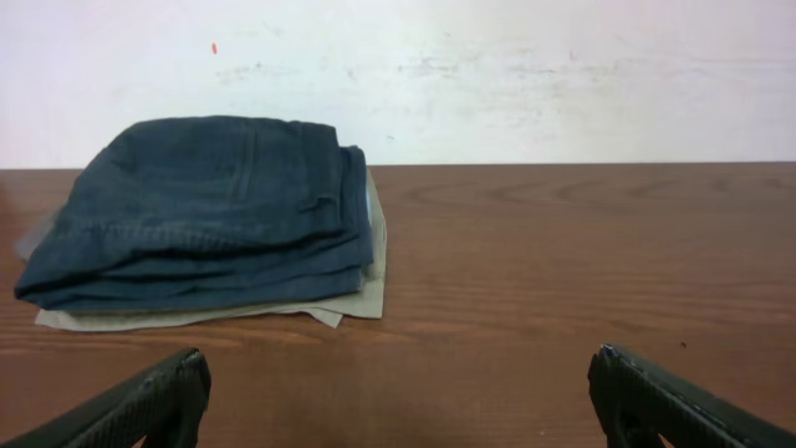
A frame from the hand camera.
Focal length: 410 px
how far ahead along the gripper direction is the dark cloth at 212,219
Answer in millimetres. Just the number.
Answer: 225
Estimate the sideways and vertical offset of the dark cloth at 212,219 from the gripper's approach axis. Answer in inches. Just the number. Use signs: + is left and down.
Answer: [6.1, 2.7]
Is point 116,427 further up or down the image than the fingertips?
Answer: down
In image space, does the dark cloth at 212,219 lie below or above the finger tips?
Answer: above
